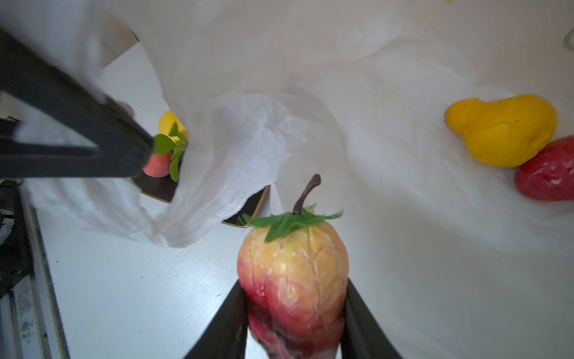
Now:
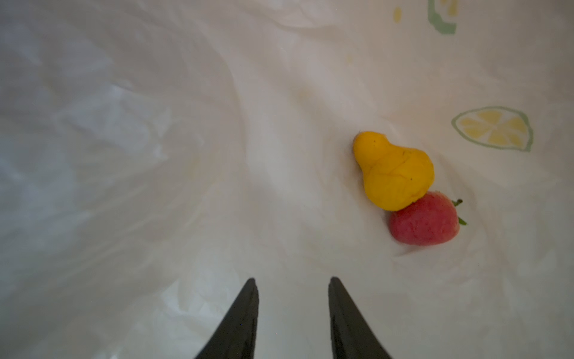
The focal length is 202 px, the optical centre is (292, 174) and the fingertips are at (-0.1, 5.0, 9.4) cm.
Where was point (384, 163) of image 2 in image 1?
[481, 119]
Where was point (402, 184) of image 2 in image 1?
[505, 129]
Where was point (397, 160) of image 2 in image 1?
[494, 111]
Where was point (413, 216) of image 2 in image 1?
[545, 165]
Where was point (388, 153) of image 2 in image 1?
[483, 110]
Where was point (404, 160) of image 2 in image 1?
[502, 108]
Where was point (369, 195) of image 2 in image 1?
[474, 155]
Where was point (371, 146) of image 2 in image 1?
[462, 111]
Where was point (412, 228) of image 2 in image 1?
[548, 180]
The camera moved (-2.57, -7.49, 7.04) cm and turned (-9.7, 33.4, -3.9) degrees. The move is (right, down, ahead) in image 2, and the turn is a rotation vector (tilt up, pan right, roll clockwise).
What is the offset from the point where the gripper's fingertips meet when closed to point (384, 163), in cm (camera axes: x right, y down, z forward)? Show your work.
Same point in image 1: (481, 119)
Lens distortion: small
With the camera's turn undone = (481, 119) rotated by (9.7, -33.4, 3.9) degrees = (334, 107)
Parallax in y = 107 - 163 = -56 px
Pixels from centre = 107 - 174 = -67 px
Depth = (focal length * move down - pixels from centre * move ahead) / parallax = (202 * (-7.49) - (-67) * 7.04) / (-56) = (-1512.98 - (-471.68)) / (-56) = -1041.3 / (-56) = 18.6 cm
Right of the camera = (x - centre x) * depth / focal length = (384 - 292) * 18.6 / 202 = 8.5 cm
Down from the camera = (y - centre y) * depth / focal length = (163 - 174) * 18.6 / 202 = -1.0 cm
Offset = (right, down, depth) - fingertips = (8.5, -1.0, 18.6) - (-0.1, 5.0, 9.4) = (8.6, -6.0, 9.2) cm
Between the fingers? no
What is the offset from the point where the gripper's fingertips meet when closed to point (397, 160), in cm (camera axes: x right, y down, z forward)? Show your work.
Same point in image 1: (494, 111)
Lens distortion: small
With the camera's turn undone = (494, 111) rotated by (9.7, -33.4, 3.9) degrees = (342, 103)
Parallax in y = 103 - 160 = -57 px
Pixels from centre = 103 - 174 = -71 px
Depth = (focal length * move down - pixels from centre * move ahead) / parallax = (202 * (-7.49) - (-71) * 7.04) / (-57) = (-1512.98 - (-499.84)) / (-57) = -1013.14 / (-57) = 17.8 cm
Right of the camera = (x - centre x) * depth / focal length = (397 - 292) * 17.8 / 202 = 9.3 cm
Down from the camera = (y - centre y) * depth / focal length = (160 - 174) * 17.8 / 202 = -1.2 cm
Offset = (right, down, depth) - fingertips = (9.3, -1.2, 17.8) - (-0.1, 5.0, 9.4) = (9.4, -6.2, 8.4) cm
Between the fingers? no
